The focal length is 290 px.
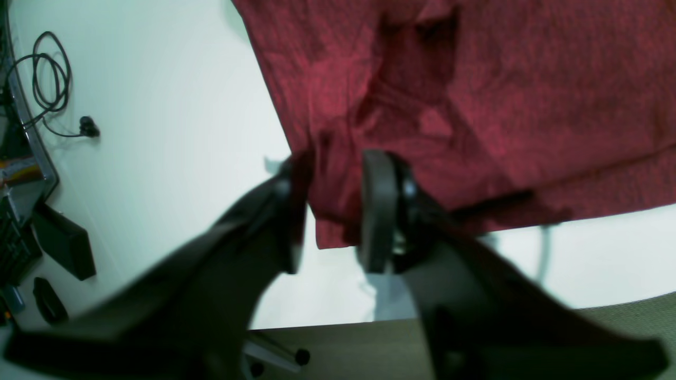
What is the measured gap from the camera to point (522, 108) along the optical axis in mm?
135

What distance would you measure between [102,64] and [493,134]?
1.177 ft

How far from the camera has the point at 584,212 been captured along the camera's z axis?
0.133 meters

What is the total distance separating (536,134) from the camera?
0.134 metres

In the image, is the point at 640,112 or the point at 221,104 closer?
the point at 640,112

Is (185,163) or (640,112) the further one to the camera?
(185,163)

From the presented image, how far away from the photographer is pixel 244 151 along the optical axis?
228mm

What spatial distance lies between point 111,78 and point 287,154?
8.77 inches

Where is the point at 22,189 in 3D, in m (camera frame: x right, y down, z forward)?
(-0.511, -0.005, 0.446)

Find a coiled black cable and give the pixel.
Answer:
(49, 78)

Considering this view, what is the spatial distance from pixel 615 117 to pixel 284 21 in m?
0.178

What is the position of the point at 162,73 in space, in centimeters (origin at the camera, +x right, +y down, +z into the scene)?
(-15.6, -10.4, 24.6)

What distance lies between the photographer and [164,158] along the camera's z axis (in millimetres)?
280

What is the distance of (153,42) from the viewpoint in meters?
0.241

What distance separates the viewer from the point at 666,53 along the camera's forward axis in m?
0.106

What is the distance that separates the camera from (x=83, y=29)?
281 mm

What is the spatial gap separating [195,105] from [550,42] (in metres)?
0.243
